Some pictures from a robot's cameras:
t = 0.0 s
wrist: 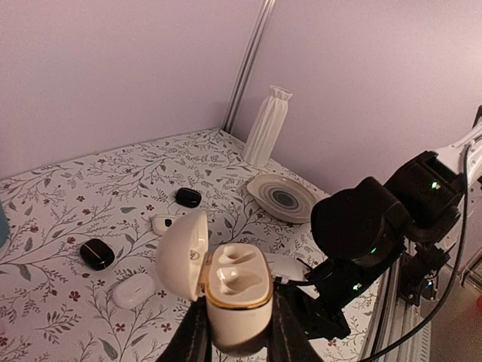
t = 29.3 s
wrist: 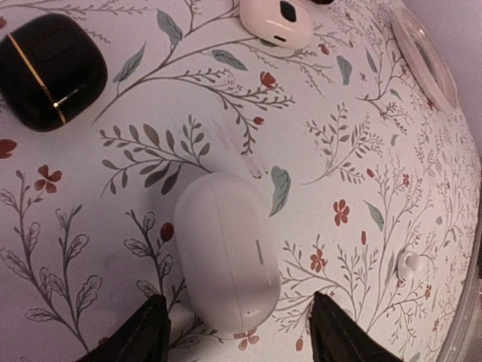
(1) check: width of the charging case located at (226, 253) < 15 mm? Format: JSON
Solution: {"estimate": false}
